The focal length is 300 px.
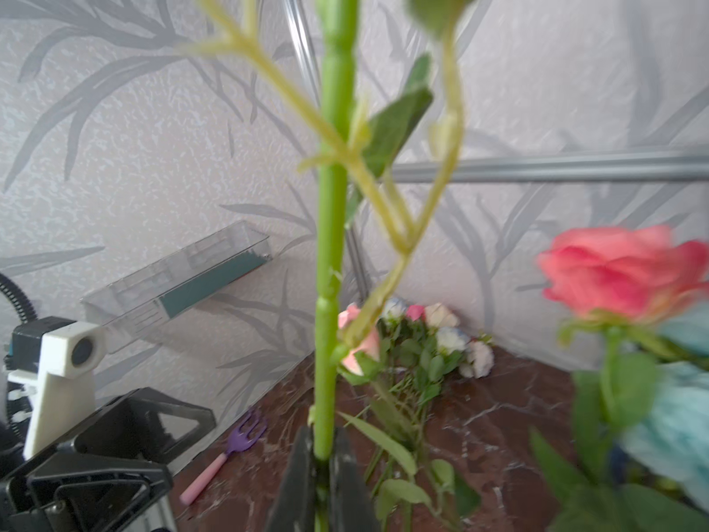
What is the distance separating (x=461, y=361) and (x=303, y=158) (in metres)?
0.602

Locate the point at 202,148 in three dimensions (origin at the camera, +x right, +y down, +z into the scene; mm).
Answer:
(-329, -236, 609)

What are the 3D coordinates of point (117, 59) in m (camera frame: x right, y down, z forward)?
(-0.421, -0.343, 0.483)

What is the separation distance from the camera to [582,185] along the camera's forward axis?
52.6cm

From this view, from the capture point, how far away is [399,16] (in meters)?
0.569

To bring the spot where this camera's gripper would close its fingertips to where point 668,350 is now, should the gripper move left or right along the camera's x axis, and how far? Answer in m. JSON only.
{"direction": "right", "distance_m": 0.185}

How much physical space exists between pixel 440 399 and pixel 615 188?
45.4cm

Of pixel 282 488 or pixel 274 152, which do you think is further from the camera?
pixel 274 152

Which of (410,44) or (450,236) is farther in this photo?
(450,236)

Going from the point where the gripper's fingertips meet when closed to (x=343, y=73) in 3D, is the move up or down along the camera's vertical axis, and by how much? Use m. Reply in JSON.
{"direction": "up", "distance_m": 0.081}

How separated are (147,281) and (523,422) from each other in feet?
2.525

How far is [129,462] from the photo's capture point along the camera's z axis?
17.3cm

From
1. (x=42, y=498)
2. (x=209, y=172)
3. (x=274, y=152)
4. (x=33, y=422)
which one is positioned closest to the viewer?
(x=42, y=498)

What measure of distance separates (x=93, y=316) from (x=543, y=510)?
32.10 inches

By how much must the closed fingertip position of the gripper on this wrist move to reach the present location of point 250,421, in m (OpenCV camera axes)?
(-0.241, 0.302, 0.604)

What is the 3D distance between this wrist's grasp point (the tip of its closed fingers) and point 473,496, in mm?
185

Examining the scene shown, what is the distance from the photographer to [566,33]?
17.77 inches

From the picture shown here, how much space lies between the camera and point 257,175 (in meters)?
0.712

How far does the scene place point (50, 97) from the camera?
1.409 feet

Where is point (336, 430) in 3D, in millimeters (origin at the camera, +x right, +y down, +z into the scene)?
(-6, 46, 89)

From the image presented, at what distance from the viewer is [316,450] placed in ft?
0.259

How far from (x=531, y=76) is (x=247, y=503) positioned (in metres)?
0.844

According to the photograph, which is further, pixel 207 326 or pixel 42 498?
pixel 207 326

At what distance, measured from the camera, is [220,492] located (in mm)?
575

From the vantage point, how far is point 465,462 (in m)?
0.547

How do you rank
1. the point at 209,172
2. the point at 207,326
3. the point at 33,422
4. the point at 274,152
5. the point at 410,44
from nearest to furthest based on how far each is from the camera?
1. the point at 33,422
2. the point at 410,44
3. the point at 209,172
4. the point at 207,326
5. the point at 274,152

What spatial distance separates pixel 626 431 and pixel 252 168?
0.718 meters
